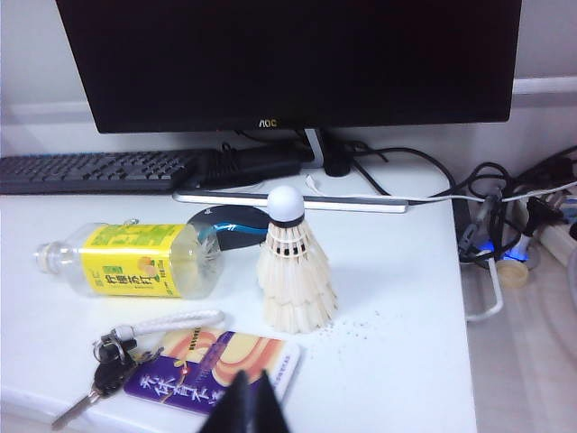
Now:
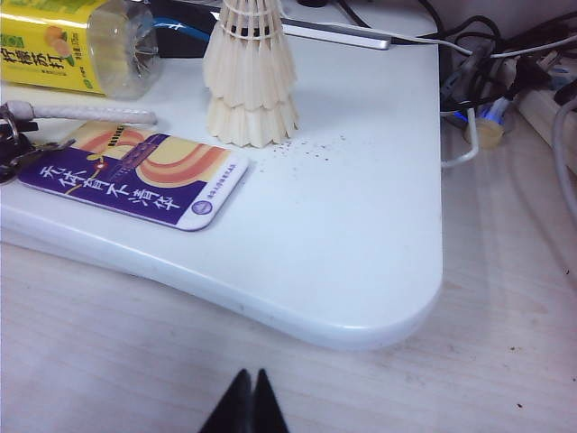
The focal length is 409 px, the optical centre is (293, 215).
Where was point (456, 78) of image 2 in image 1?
[472, 231]
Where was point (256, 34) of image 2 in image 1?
[295, 253]
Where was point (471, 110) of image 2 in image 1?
[491, 260]
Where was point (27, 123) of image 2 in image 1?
[129, 342]
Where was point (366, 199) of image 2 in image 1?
[404, 378]
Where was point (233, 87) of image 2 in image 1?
[282, 289]
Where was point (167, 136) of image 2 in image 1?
[233, 333]
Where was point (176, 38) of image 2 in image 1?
[233, 235]
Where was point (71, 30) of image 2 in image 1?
[158, 258]
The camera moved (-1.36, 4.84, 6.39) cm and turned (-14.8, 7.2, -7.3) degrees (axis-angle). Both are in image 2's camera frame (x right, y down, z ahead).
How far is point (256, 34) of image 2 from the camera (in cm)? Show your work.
Same point in image 1: (295, 253)
Lens distortion: small
With the camera's turn undone = (295, 253) rotated by (14.8, -7.2, 7.3) degrees = (245, 143)
Parallax in y = 143 - 34 = 109 px
Pixels from centre = 143 - 215 = -72 px
Depth = (focal length * move down - pixels from centre * move ahead) / parallax = (409 * 4.84 - (-72) * 6.39) / 109 = (1979.56 - (-460.08)) / 109 = 2439.64 / 109 = 22.4 cm
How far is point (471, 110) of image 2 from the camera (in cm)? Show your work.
Same point in image 1: (491, 260)
Lens distortion: small
With the camera's turn undone = (491, 260) rotated by (14.8, -7.2, 7.3) degrees = (430, 175)
Parallax in y = 175 - 110 = 65 px
Pixels from centre = 175 - 215 = -40 px
Depth = (focal length * move down - pixels from centre * move ahead) / parallax = (409 * 4.84 - (-40) * 6.39) / 65 = (1979.56 - (-255.6)) / 65 = 2235.16 / 65 = 34.4 cm
